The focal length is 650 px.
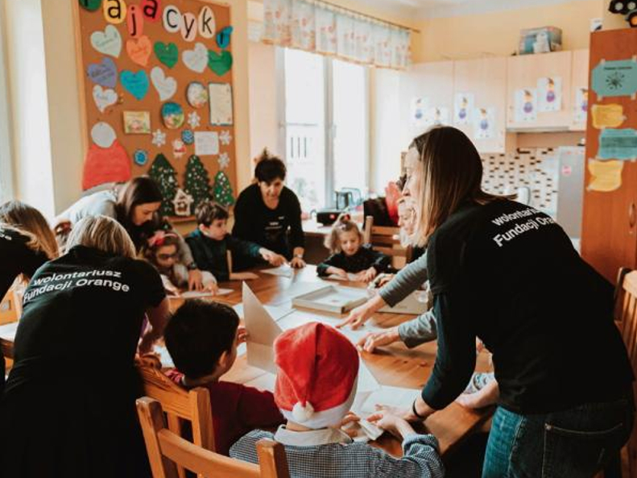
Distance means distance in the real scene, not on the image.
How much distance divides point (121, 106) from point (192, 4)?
2.59 ft

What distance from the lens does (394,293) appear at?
7.31 ft

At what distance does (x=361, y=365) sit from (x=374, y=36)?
14.5ft

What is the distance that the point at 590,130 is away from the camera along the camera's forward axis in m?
3.42

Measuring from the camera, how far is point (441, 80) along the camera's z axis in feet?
19.6

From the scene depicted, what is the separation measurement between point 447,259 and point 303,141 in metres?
4.40

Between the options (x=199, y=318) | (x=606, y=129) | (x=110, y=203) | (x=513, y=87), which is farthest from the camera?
(x=513, y=87)

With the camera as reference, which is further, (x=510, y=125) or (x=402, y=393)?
(x=510, y=125)

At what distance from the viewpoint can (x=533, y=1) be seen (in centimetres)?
573

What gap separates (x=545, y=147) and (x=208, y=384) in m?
5.07

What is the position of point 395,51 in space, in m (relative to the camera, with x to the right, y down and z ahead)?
(0.71, -1.73, 6.00)

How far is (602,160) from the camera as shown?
3400 mm

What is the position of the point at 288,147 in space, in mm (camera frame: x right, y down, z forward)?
(-250, -763, 5438)

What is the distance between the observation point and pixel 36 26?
3.01 metres

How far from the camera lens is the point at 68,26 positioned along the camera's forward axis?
3095 mm

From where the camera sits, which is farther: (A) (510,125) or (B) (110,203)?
(A) (510,125)

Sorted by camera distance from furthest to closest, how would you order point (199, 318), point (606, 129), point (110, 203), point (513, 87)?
1. point (513, 87)
2. point (606, 129)
3. point (110, 203)
4. point (199, 318)

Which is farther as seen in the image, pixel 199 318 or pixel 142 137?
pixel 142 137

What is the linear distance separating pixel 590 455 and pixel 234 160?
10.1 feet

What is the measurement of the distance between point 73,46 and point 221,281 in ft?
4.45

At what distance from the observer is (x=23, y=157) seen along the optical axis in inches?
125

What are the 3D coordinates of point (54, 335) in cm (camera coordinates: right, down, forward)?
(-62, 23, 152)

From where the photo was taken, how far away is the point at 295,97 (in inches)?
214
